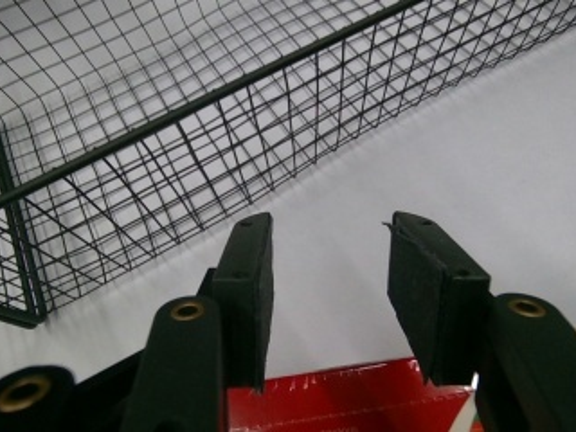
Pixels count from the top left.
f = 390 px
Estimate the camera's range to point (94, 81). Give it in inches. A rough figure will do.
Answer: 10
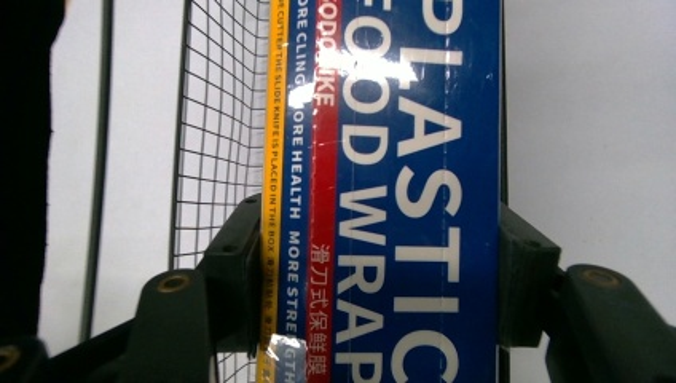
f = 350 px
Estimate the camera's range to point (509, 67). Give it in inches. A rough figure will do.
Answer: 7
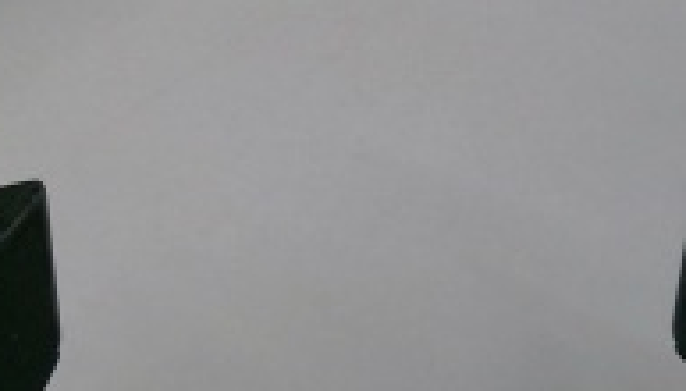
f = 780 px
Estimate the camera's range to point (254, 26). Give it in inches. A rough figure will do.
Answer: 10
